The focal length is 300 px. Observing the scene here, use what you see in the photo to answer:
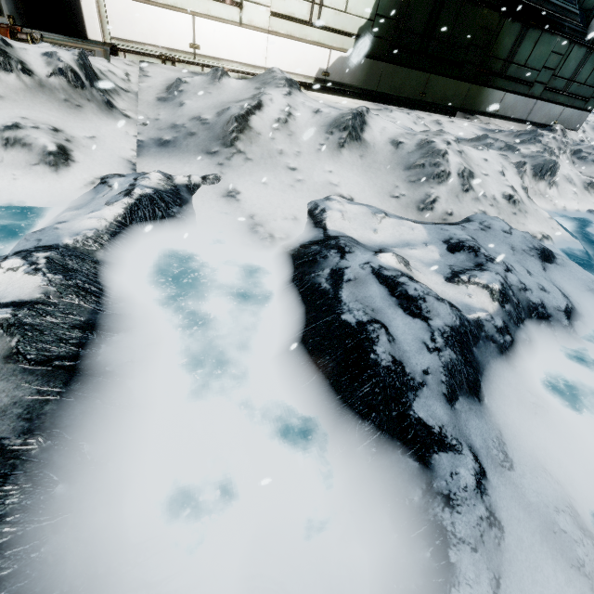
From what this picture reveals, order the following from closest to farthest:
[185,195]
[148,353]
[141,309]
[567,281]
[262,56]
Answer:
[148,353]
[141,309]
[185,195]
[567,281]
[262,56]

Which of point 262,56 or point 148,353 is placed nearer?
point 148,353

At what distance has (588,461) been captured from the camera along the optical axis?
234 centimetres

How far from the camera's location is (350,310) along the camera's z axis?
254cm

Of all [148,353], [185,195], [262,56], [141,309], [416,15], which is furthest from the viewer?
[416,15]

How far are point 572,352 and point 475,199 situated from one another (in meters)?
3.34

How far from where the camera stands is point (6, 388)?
5.66 feet

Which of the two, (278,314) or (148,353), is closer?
(148,353)

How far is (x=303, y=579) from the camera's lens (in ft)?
5.21

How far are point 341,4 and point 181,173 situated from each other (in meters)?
7.14

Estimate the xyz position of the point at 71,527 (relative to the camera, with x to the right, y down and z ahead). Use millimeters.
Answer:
(-1137, 1160, 1494)

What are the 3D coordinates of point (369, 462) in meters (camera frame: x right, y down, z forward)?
(0.48, 1.09, 1.96)

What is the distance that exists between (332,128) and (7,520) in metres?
6.46

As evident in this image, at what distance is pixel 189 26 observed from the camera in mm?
7031

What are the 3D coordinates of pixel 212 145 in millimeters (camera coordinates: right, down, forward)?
(-1396, -2495, 4883)

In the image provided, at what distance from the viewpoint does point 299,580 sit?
5.19 feet

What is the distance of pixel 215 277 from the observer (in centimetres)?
328

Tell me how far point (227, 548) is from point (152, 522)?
0.45 m

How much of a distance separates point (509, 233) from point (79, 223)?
6.01 m

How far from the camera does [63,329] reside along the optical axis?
2070 millimetres

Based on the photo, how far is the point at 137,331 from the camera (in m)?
2.44

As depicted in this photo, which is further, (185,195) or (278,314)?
(185,195)

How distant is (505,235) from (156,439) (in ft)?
18.1
